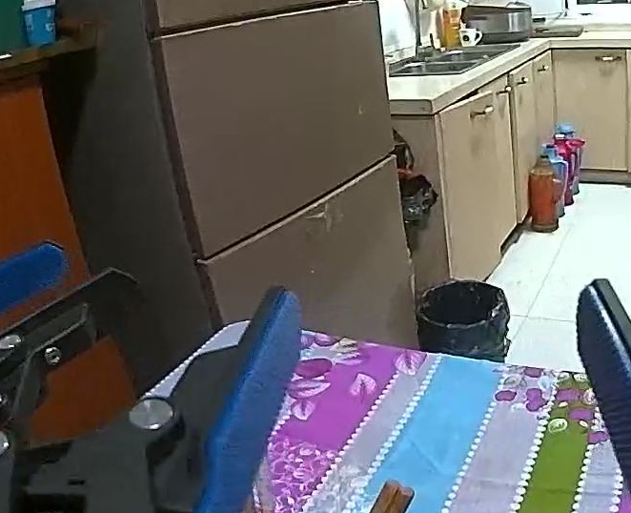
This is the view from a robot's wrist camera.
### Which of the two, the striped floral tablecloth at column 466, row 442 or the point at column 276, row 224, is further from the camera?
[1] the point at column 276, row 224
[2] the striped floral tablecloth at column 466, row 442
[1] the point at column 276, row 224

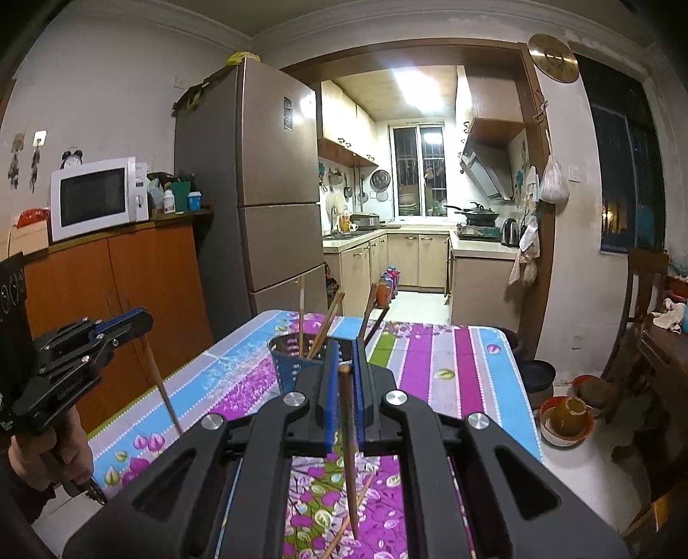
### Which of the two, the dark perforated utensil holder at column 285, row 359 or the orange cabinet at column 128, row 293, is further from the camera?
[1] the dark perforated utensil holder
[2] the orange cabinet
[2] the orange cabinet

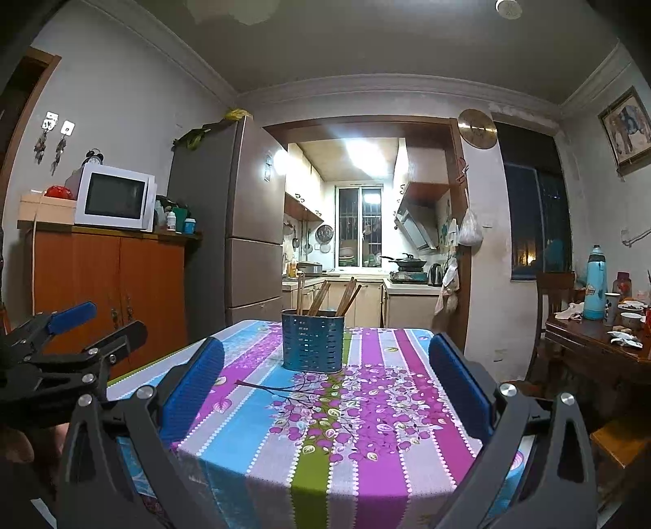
### Which of the two, the point at column 348, row 82 or the point at column 243, row 324, is further from the camera?
[1] the point at column 348, row 82
[2] the point at column 243, row 324
[1] the point at column 348, row 82

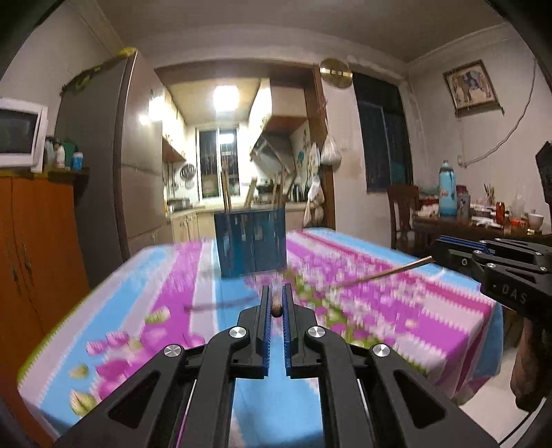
### Which of the two, the wooden chopstick at column 276, row 309 or the chair at column 402, row 214, is further from the camera?
[1] the chair
[2] the wooden chopstick
[1] the chair

